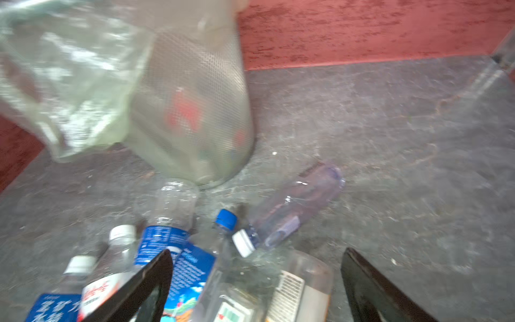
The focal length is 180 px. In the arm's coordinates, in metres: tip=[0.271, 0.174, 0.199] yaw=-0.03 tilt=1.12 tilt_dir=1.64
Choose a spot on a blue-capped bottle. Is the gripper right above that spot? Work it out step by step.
Blue-capped bottle: at (202, 263)
Where the gripper would land: (279, 282)
Gap right in the picture ~ -0.089 m
Gap up in the picture ~ 0.018 m
Picture right, in the arm's axes = (cos(yaw), sin(yaw)) = (cos(-0.03), sin(-0.03)) = (1.000, -0.030)
Picture up, in the arm's axes = (-sin(yaw), cos(yaw)) = (0.030, 1.000)
Move = gap right * picture right + gap up * picture up = -0.089 * (1.000, -0.030) + 0.018 * (0.030, 1.000) = (-0.088, 0.021) m
New position = tip + move = (0.271, 0.174) + (-0.088, 0.021) = (0.183, 0.195) m
Distance to move = sqrt((-0.088)**2 + 0.021**2) = 0.090 m
Lined up (within 0.02 m)? 0.090 >= 0.02, so no
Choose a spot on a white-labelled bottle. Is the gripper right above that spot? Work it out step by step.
White-labelled bottle: at (113, 272)
Where the gripper would land: (279, 282)
Gap right in the picture ~ -0.211 m
Gap up in the picture ~ 0.014 m
Picture right, in the arm's axes = (cos(yaw), sin(yaw)) = (cos(-0.03), sin(-0.03)) = (1.000, -0.030)
Picture up, in the arm's axes = (-sin(yaw), cos(yaw)) = (0.030, 1.000)
Move = gap right * picture right + gap up * picture up = -0.211 * (1.000, -0.030) + 0.014 * (0.030, 1.000) = (-0.211, 0.020) m
New position = tip + move = (0.271, 0.174) + (-0.211, 0.020) = (0.060, 0.194) m
Distance to move = sqrt((-0.211)**2 + 0.020**2) = 0.212 m
Lined up (within 0.02 m)? 0.212 >= 0.02, so no
